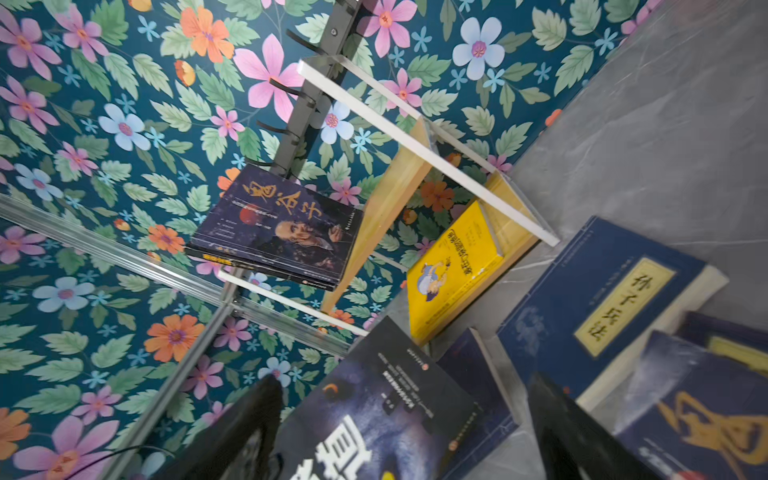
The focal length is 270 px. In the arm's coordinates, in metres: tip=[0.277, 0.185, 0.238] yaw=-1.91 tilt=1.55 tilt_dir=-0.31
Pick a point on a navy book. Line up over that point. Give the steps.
Navy book: at (620, 285)
Where the gripper would land: below the picture
Gap right in the picture ~ 0.050 m
Gap up in the picture ~ 0.138 m
Picture right, in the arm's axes = (cos(yaw), sin(yaw)) = (cos(-1.91), sin(-1.91)) = (-0.333, -0.943)
Picture up, in the arm's axes = (-sin(yaw), cos(yaw)) = (0.943, -0.333)
Move = gap right * picture right + gap up * picture up = 0.050 * (-0.333, -0.943) + 0.138 * (0.943, -0.333) = (0.113, -0.093) m
New position = tip + move = (0.277, 0.185) + (0.113, -0.093) = (0.390, 0.092) m
Distance to move = sqrt(0.113**2 + (-0.093)**2) = 0.146 m
Already lined up (within 0.02 m)? 0.146 >= 0.02, so no
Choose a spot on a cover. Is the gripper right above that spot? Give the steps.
Cover: at (382, 422)
Where the gripper would land: below the picture
Gap right in the picture ~ -0.177 m
Gap up in the picture ~ 0.094 m
Picture right, in the arm's axes = (cos(yaw), sin(yaw)) = (cos(-1.91), sin(-1.91)) = (-0.333, -0.943)
Picture up, in the arm's axes = (-sin(yaw), cos(yaw)) = (0.943, -0.333)
Move = gap right * picture right + gap up * picture up = -0.177 * (-0.333, -0.943) + 0.094 * (0.943, -0.333) = (0.148, 0.136) m
New position = tip + move = (0.277, 0.185) + (0.148, 0.136) = (0.425, 0.321) m
Distance to move = sqrt(0.148**2 + 0.136**2) = 0.201 m
Lined up (within 0.02 m)? 0.201 >= 0.02, so no
